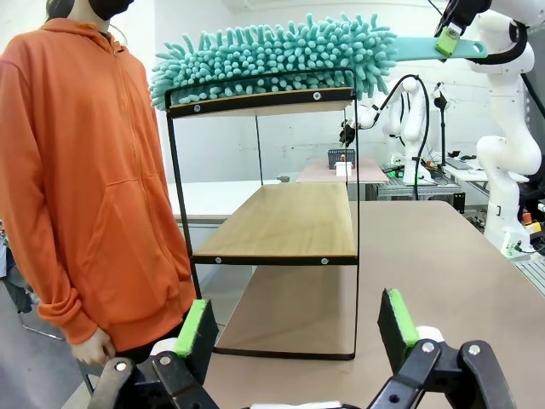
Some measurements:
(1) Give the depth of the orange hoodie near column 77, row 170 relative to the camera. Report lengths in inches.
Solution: 17.4 inches.
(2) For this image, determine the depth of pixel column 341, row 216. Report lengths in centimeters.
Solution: 46.5 centimeters.
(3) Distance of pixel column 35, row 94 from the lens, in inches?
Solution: 13.9 inches.
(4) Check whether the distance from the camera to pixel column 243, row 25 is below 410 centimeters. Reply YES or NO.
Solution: YES.
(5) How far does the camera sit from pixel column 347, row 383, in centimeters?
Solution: 34.4 centimeters.
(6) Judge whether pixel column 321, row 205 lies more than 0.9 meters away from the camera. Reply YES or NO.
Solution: NO.
